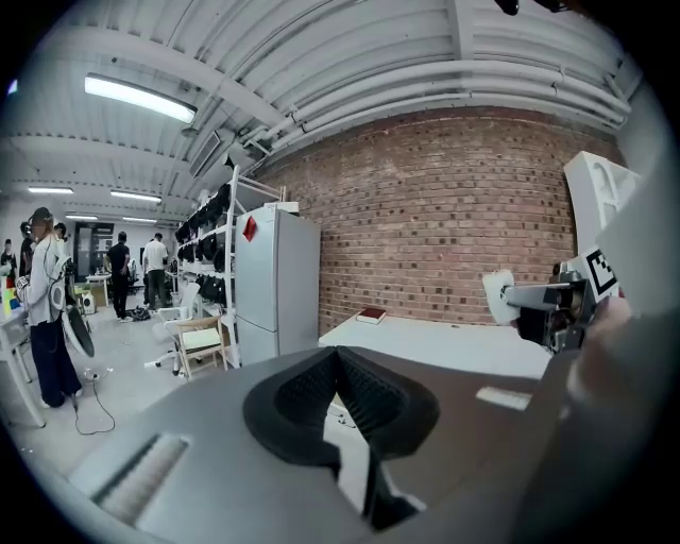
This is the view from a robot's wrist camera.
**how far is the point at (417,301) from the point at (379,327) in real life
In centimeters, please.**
Around 37.2 centimeters

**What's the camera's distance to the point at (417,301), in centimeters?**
Around 111.4 centimeters

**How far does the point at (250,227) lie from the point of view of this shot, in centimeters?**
Around 105.0 centimeters

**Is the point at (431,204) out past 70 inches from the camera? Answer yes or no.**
No

